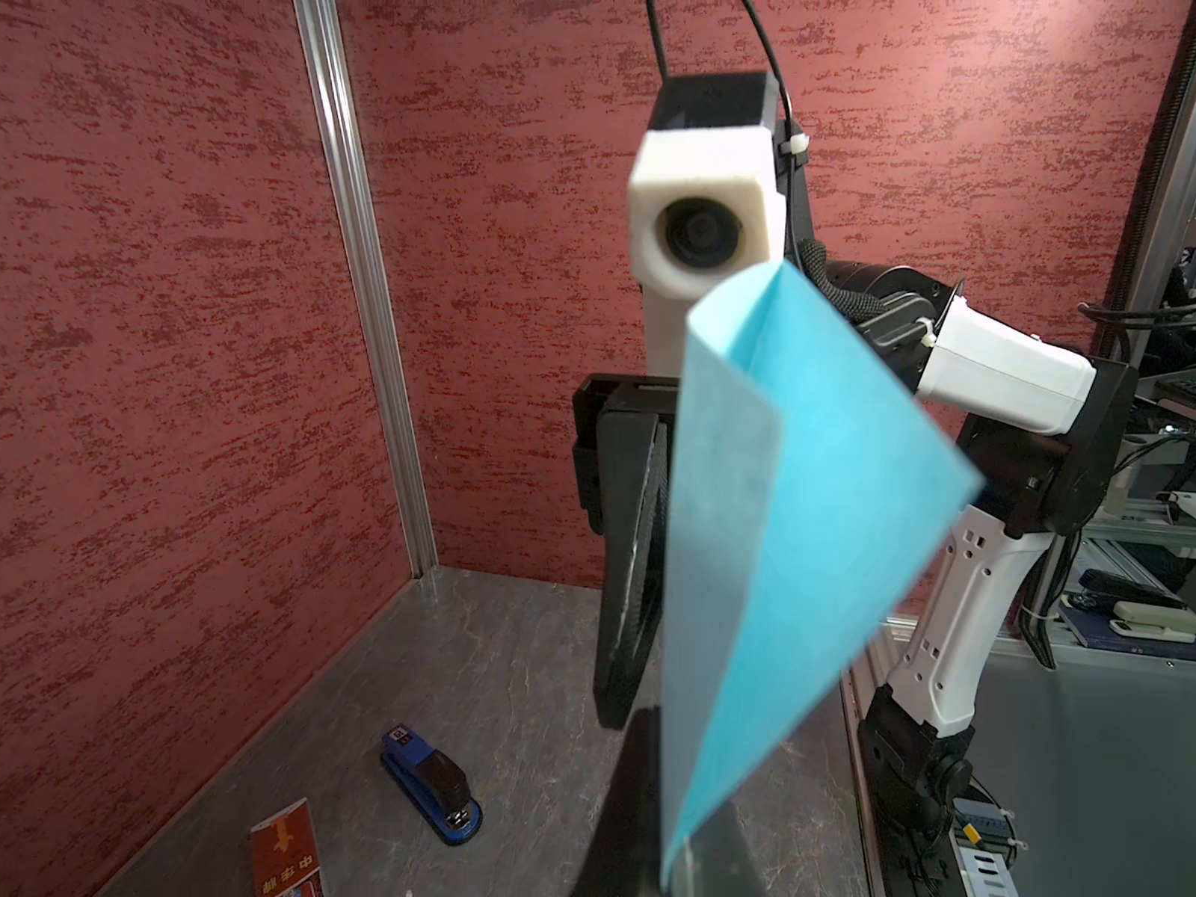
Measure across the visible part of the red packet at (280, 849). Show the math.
Physical size ≈ 6.1 cm
Edge pixels: (252, 852), (315, 847)
Apparent size = √((315 - 252)² + (852 - 847)²) = 63 px
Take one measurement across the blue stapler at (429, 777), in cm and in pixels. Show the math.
Physical size ≈ 14.9 cm
Edge pixels: (391, 729), (475, 834)
Apparent size = √((475 - 391)² + (834 - 729)²) = 134 px
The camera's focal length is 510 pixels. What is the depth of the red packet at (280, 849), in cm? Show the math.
Distance = focal length · physical size / apparent size = 510 · 6.1 / 63 = 49.4 cm
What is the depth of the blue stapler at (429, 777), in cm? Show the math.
Distance = focal length · physical size / apparent size = 510 · 14.9 / 134 = 56.7 cm
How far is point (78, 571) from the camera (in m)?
0.46
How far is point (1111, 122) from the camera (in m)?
0.56
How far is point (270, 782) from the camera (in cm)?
56.9
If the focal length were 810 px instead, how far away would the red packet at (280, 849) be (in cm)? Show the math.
Distance = focal length · physical size / apparent size = 810 · 6.1 / 63 = 78.4 cm
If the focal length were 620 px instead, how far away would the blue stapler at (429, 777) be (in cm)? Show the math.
Distance = focal length · physical size / apparent size = 620 · 14.9 / 134 = 68.9 cm
